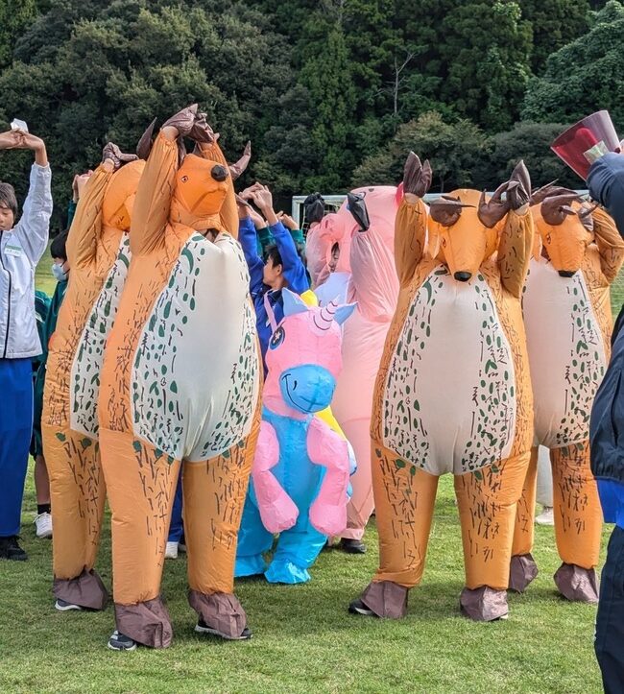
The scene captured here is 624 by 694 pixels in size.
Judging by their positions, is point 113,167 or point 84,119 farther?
point 84,119

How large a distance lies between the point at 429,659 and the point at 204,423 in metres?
1.20

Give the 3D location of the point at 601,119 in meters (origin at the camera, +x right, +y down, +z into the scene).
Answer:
(0.79, -0.62, 2.53)

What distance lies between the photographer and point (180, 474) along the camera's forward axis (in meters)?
3.81

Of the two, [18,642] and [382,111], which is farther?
[382,111]

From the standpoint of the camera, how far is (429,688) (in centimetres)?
318

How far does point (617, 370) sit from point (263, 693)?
5.55 ft

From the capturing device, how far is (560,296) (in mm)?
4105

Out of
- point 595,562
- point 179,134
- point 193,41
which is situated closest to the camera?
point 179,134

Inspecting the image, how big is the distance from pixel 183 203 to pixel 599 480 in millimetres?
1859

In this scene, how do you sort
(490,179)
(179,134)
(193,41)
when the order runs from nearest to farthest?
(179,134)
(490,179)
(193,41)

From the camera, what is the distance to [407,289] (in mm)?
3830

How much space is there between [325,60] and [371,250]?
2645 centimetres

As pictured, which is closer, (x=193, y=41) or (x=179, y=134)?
(x=179, y=134)

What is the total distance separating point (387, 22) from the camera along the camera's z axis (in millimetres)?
31062

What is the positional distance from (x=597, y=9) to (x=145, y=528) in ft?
107

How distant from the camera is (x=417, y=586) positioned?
4344mm

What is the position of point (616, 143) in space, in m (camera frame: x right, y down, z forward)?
(0.80, -0.54, 2.45)

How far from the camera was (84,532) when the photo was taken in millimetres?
3830

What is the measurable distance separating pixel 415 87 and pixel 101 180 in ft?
91.1

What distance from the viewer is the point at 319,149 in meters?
28.6

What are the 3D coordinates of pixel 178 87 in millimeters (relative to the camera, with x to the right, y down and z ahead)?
(-4003, -7748, 27812)

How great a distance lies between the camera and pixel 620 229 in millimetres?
2131
